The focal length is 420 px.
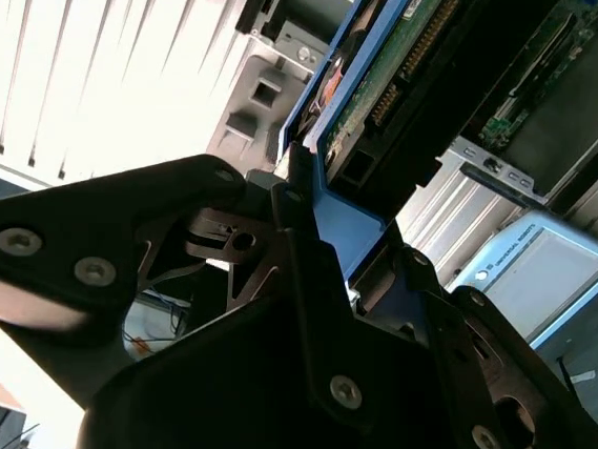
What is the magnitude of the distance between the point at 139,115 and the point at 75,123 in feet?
0.280

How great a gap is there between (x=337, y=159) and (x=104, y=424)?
4.08 inches

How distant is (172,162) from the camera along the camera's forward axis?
0.337ft

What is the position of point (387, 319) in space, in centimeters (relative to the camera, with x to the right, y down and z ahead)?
(2.4, 2.6, 11.5)

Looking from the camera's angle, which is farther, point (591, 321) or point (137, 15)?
point (591, 321)

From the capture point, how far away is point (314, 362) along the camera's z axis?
0.068 meters

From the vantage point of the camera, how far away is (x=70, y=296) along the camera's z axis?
6.4cm

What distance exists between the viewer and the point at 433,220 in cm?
61.0

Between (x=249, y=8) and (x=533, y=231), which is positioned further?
(x=533, y=231)

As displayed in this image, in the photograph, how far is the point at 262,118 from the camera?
525 millimetres

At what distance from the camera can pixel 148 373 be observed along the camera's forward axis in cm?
6.1

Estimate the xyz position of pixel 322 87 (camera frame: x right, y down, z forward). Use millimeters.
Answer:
(12, -71, 214)

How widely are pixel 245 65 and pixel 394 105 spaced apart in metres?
0.411

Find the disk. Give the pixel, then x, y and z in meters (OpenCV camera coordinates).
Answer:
(391, 65), at (0.028, -0.049, 0.126)

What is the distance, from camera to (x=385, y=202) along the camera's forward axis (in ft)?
0.444

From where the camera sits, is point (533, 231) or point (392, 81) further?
point (533, 231)

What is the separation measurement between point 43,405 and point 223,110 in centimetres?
49.2

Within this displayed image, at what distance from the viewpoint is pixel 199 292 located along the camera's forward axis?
1494 mm
